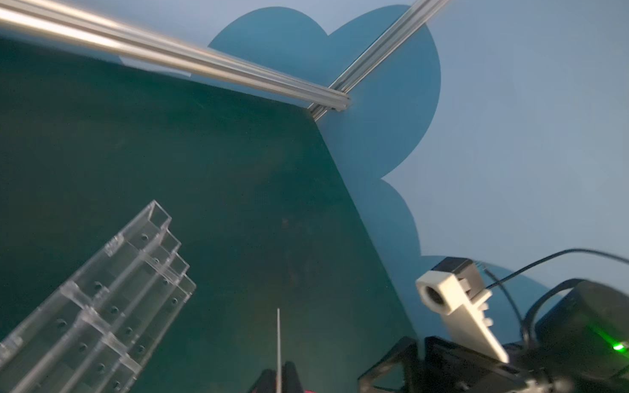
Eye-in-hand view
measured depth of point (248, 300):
39.8 cm
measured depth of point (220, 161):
46.1 cm
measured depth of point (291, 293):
46.5 cm
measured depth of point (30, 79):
29.0 cm
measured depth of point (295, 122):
68.5 cm
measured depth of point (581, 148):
57.3 cm
